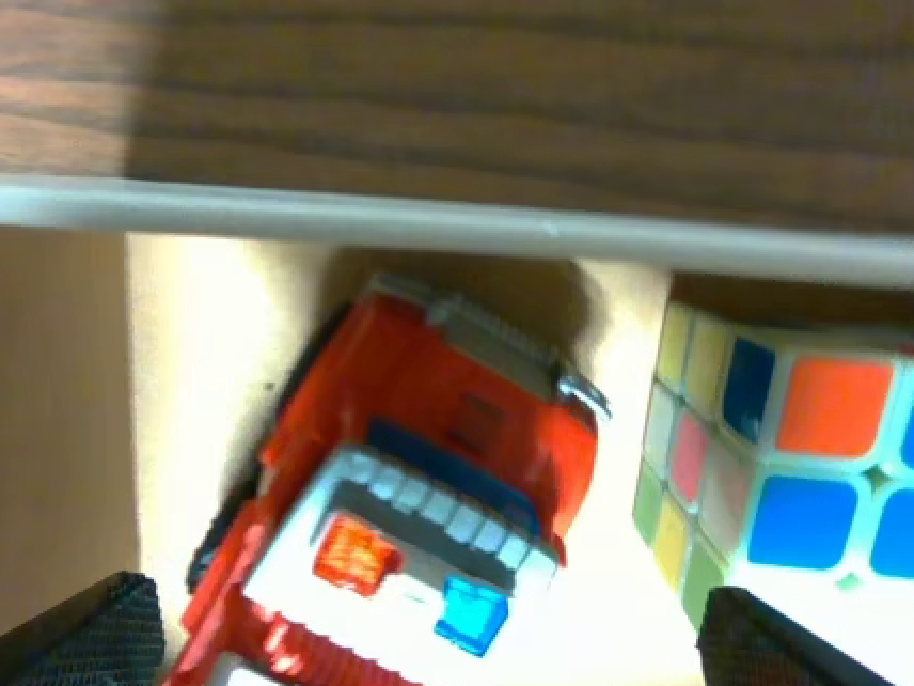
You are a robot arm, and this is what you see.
gripper translation to the colour cube: right: 6.9 centimeters, up: 1.3 centimeters, forward: 1.8 centimeters
